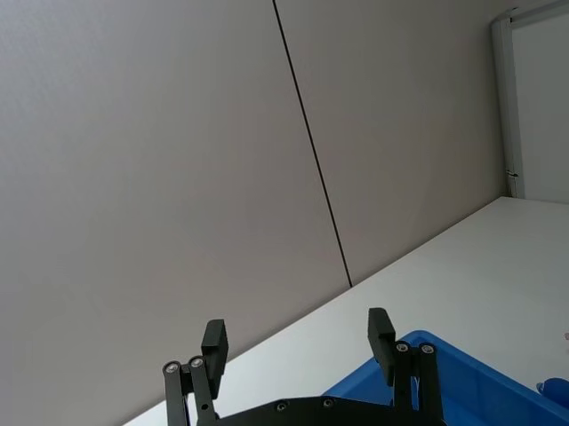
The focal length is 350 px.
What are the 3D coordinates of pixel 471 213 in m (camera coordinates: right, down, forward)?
(0.391, 0.012, 0.733)

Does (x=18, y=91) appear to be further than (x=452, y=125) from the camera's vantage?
No

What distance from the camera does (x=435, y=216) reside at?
0.683m

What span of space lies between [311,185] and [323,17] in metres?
0.247

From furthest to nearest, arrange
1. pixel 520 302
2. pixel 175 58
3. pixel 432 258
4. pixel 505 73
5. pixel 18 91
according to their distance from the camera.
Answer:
pixel 505 73 → pixel 432 258 → pixel 520 302 → pixel 175 58 → pixel 18 91

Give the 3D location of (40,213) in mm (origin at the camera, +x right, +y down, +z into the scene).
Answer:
(-270, 6, 381)

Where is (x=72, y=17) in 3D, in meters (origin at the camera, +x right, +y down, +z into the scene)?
(-0.227, -0.203, 0.370)

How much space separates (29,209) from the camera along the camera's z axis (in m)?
0.376

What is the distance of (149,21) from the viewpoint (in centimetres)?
40.4

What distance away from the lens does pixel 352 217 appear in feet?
1.925

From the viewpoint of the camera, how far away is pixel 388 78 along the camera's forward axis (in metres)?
0.578

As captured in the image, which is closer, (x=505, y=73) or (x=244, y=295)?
(x=244, y=295)

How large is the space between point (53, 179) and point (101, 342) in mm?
204

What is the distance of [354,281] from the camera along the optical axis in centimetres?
60.8

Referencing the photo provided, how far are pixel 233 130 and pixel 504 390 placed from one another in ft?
1.316

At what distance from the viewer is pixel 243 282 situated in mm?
509

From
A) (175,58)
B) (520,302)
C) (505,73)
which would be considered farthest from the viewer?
(505,73)

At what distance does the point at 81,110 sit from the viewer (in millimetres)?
385

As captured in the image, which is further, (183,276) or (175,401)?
(183,276)

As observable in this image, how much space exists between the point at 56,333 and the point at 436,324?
47.2cm

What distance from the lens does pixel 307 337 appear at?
1.686 ft

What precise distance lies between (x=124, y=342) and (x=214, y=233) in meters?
0.177

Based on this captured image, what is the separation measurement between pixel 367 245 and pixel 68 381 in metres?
0.471
